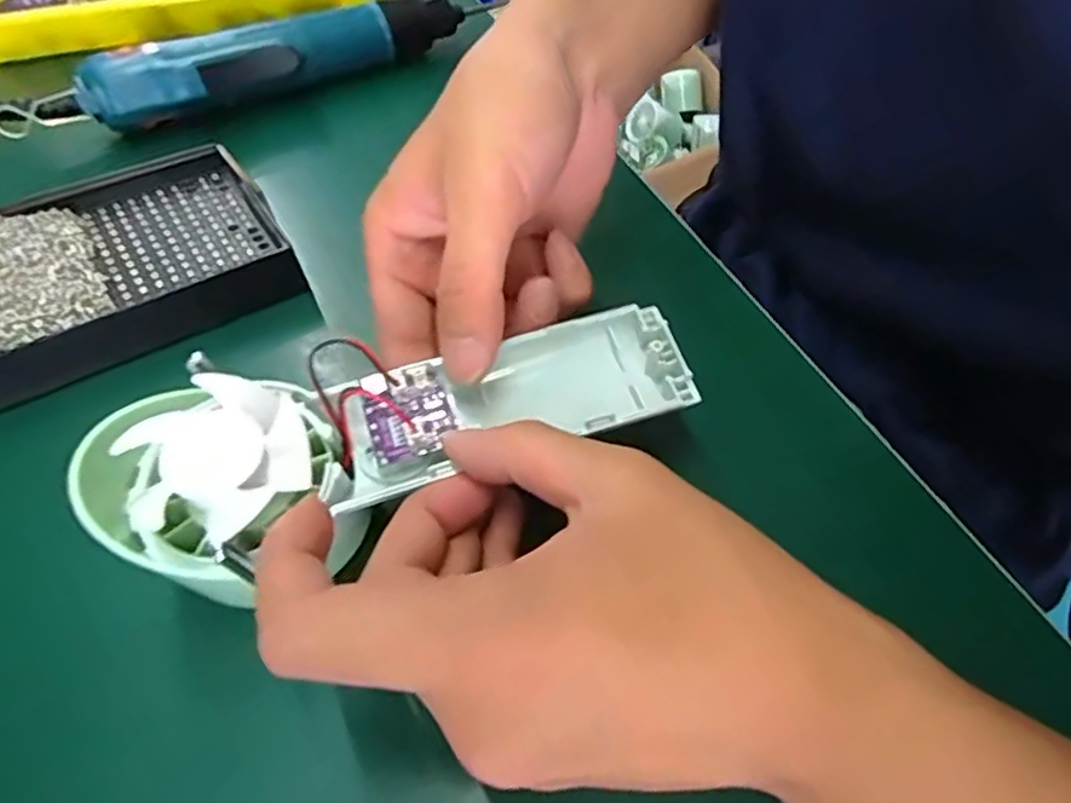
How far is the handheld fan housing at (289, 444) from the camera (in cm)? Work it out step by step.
Edges: (124, 560), (658, 308)
Actual size: about 18.9 cm
Size in the image = sqrt((658 - 124)^2 + (560 - 308)^2) = 590 px
Focal length: about 670 px
Distance from the camera = focal length * actual size / size in the image = 670 * 18.9 / 590 = 21.5 cm
